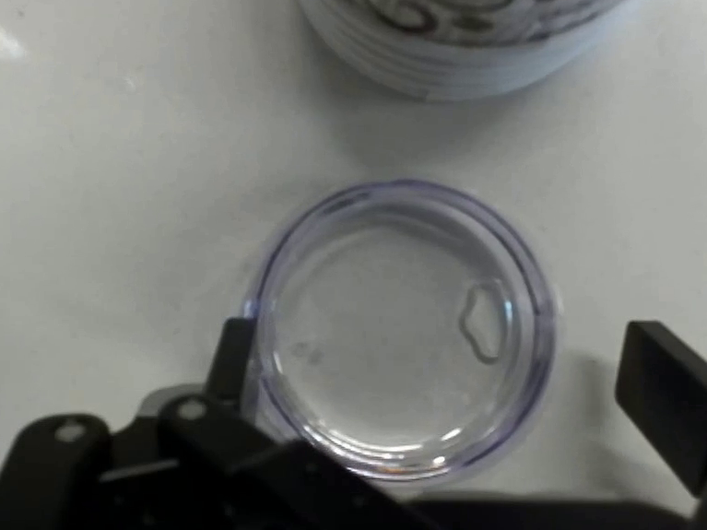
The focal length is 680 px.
How far into the scene is point (398, 261), counting from the camera? Measure in cm. Answer: approximately 17.5 cm
Camera distance of point (450, 454)? Measure in cm. Answer: approximately 17.7 cm
What's the length of the vector from point (117, 460) to point (450, 454)? Measure in cm. Answer: approximately 9.5 cm
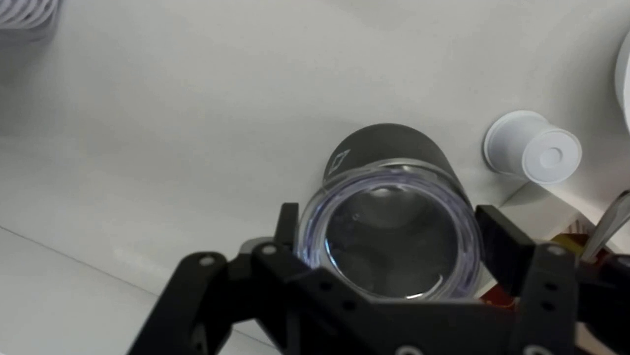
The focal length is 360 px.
How far into the scene is point (141, 77), counting from the camera? Measure in cm. Answer: approximately 28.2 cm
Camera distance of point (44, 303)? Measure in cm. Answer: approximately 29.8 cm
What's the length of the vector from point (312, 205) to point (141, 77)? Measure in cm. Answer: approximately 19.7 cm
